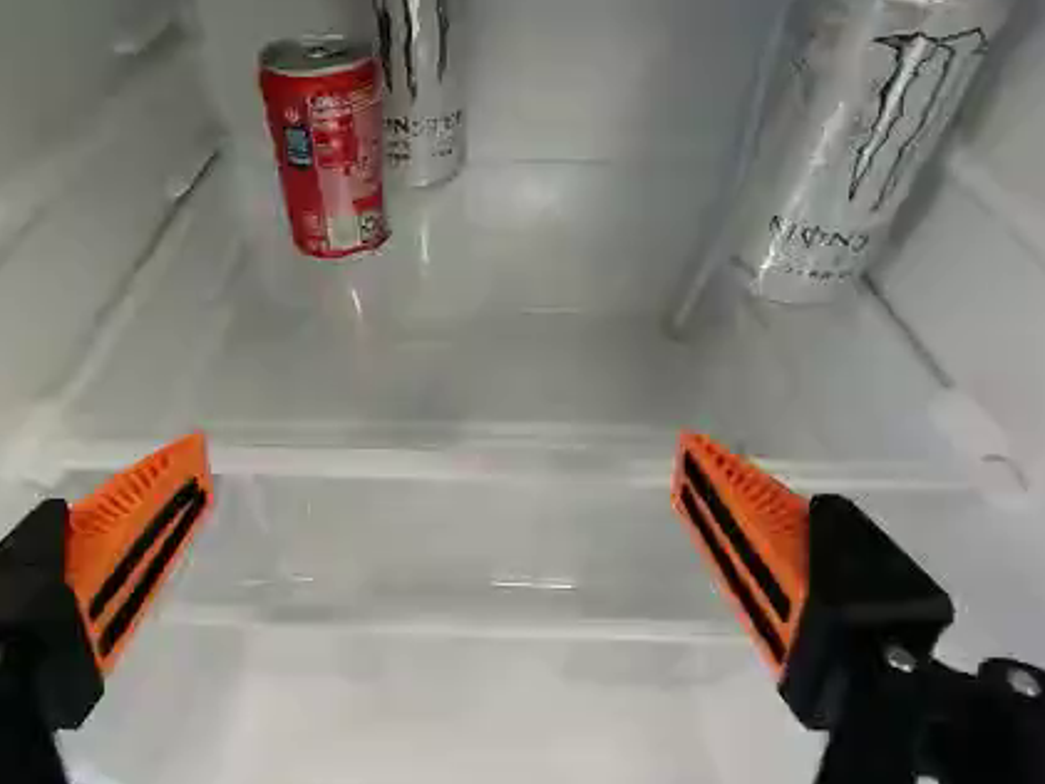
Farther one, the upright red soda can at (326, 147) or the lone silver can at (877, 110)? The upright red soda can is the farther one.
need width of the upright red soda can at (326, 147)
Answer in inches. About 2 in.
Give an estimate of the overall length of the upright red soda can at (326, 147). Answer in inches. That's around 4 in.
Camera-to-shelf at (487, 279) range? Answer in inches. 20 in from the camera.
